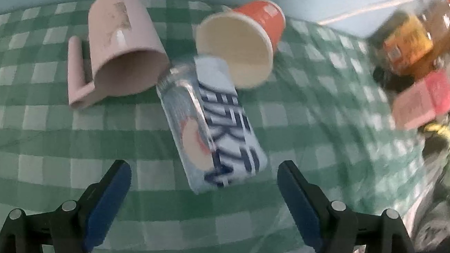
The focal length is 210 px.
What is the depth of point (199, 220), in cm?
17.9
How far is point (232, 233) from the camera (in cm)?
17.8
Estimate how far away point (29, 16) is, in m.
0.23
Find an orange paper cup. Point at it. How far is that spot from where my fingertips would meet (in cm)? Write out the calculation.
Where the fingertips would meet: at (202, 158), depth ≈ 13.1 cm
Orange paper cup: at (242, 43), depth ≈ 19.7 cm
Ahead = object depth − fingertip depth = 19.7 − 13.1 = 6.6 cm
Right of the fingertips ≈ 3.9 cm
Down from the fingertips ≈ -9.3 cm
Straight-line distance = √(ahead² + right² + down²) = √(6.6² + 3.9² + (-9.3)²) = 12.1 cm
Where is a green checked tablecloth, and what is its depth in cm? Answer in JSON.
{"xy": [31, 147], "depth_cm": 16.7}
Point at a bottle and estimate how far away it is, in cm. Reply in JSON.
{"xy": [214, 127], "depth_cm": 14.7}
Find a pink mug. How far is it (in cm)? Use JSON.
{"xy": [121, 47], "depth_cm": 15.4}
